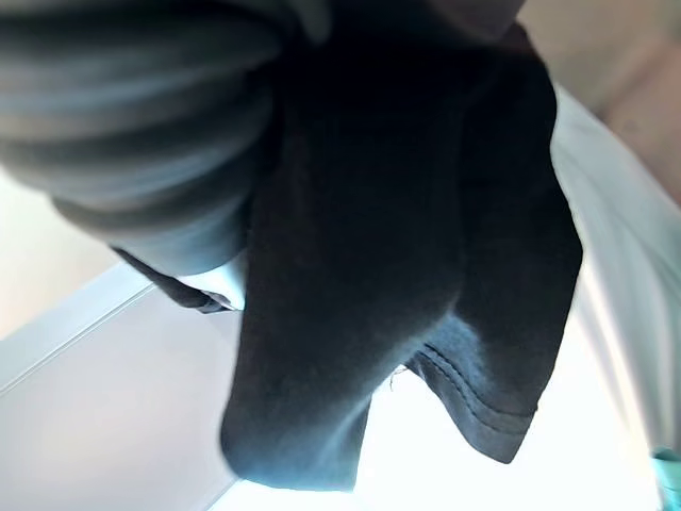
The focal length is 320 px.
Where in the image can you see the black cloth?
(404, 320)

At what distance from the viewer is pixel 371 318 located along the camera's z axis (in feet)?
0.254
